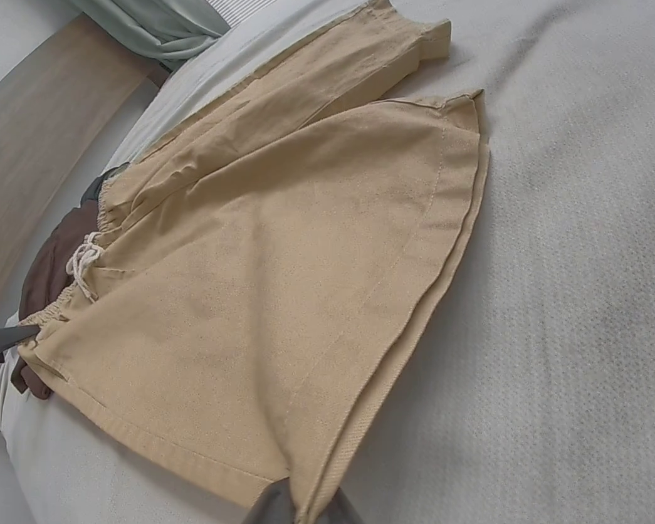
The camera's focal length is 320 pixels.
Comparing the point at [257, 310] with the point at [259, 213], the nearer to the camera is the point at [257, 310].
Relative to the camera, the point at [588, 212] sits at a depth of 115 mm.
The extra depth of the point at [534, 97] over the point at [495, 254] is 30 mm.
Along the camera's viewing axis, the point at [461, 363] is 114 mm out.
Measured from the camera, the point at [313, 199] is 190 mm away.
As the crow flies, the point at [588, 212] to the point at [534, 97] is 86 mm.
